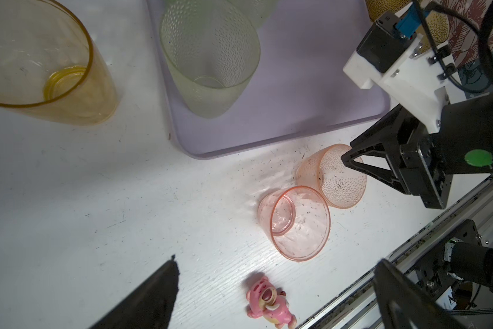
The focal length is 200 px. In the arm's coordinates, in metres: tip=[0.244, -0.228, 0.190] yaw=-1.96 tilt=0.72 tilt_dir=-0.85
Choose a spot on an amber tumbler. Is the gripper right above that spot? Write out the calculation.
Amber tumbler: at (54, 83)
Spot straight below the gripper: (222, 220)
Offset right in the picture ≈ -0.181 m
Offset up in the picture ≈ 0.140 m
Picture right, in the arm's axes = (cos(yaw), sin(yaw)) = (cos(-1.96), sin(-1.96)) = (-0.379, -0.925)
Picture up, in the arm's axes = (-sin(yaw), cos(yaw)) = (0.925, -0.379)
Move = offset right * picture right + offset up * picture up = -0.181 * (-0.379, -0.925) + 0.140 * (0.925, -0.379) = (0.198, 0.114) m
Target = tip + move = (0.244, -0.228) + (0.198, 0.114) = (0.442, -0.114) m
Distance to move = sqrt(0.198^2 + 0.114^2) = 0.228 m
Lined up (within 0.02 m)? 0.228 >= 0.02, so no
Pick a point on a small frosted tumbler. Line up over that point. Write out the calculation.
Small frosted tumbler: at (293, 214)
Spot straight below the gripper: (222, 220)
Offset right in the picture ≈ 0.095 m
Offset up in the picture ≈ 0.005 m
Picture right, in the arm's axes = (cos(yaw), sin(yaw)) = (cos(-1.96), sin(-1.96)) = (-0.379, -0.925)
Picture up, in the arm's axes = (-sin(yaw), cos(yaw)) = (0.925, -0.379)
Move = offset right * picture right + offset up * picture up = 0.095 * (-0.379, -0.925) + 0.005 * (0.925, -0.379) = (-0.031, -0.090) m
Target = tip + move = (0.244, -0.228) + (-0.031, -0.090) = (0.213, -0.318) m
Distance to move = sqrt((-0.031)^2 + (-0.090)^2) = 0.095 m
Lined up before the move (within 0.02 m)? 0.095 >= 0.02, so no
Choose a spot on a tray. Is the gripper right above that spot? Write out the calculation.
Tray: at (299, 99)
Spot straight below the gripper: (222, 220)
Offset right in the picture ≈ 0.111 m
Offset up in the picture ≈ 0.171 m
Picture right, in the arm's axes = (cos(yaw), sin(yaw)) = (cos(-1.96), sin(-1.96)) = (-0.379, -0.925)
Picture up, in the arm's axes = (-sin(yaw), cos(yaw)) = (0.925, -0.379)
Move = offset right * picture right + offset up * picture up = 0.111 * (-0.379, -0.925) + 0.171 * (0.925, -0.379) = (0.116, -0.167) m
Target = tip + move = (0.244, -0.228) + (0.116, -0.167) = (0.360, -0.395) m
Distance to move = sqrt(0.116^2 + (-0.167)^2) = 0.203 m
Lined up (within 0.02 m)? 0.203 >= 0.02, so no
